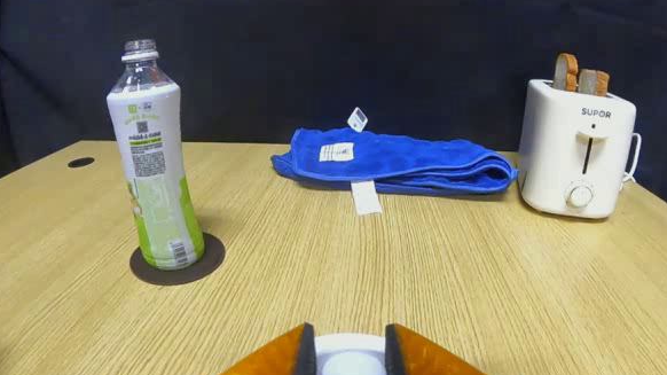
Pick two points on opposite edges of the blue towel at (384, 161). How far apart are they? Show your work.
Physical size ≈ 32.7 cm
Edges: (288, 151), (515, 176)
Size in the image = sqrt((515 - 288)^2 + (176 - 151)^2) = 228 px
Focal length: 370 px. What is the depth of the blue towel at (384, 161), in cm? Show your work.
Depth = focal length * physical size / size in the image = 370 * 32.7 / 228 = 53.1 cm
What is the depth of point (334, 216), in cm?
42.1
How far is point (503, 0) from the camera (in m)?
0.516
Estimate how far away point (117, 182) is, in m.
0.506
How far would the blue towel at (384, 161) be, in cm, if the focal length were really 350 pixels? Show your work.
Depth = focal length * physical size / size in the image = 350 * 32.7 / 228 = 50.2 cm
